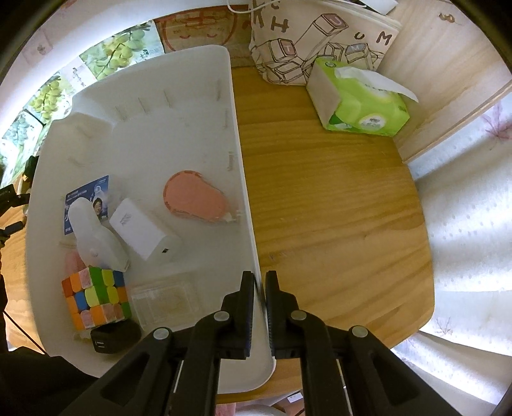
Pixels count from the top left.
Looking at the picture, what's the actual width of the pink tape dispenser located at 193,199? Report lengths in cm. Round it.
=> Probably around 4 cm.
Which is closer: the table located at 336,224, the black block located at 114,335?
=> The black block is closest.
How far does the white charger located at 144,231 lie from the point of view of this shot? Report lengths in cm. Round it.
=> Estimated at 14 cm.
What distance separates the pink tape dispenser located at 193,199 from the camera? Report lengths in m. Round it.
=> Around 0.19 m.
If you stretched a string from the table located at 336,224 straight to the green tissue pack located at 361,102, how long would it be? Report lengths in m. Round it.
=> Roughly 0.15 m in a straight line.
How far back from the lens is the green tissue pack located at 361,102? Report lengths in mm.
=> It's 177 mm away.
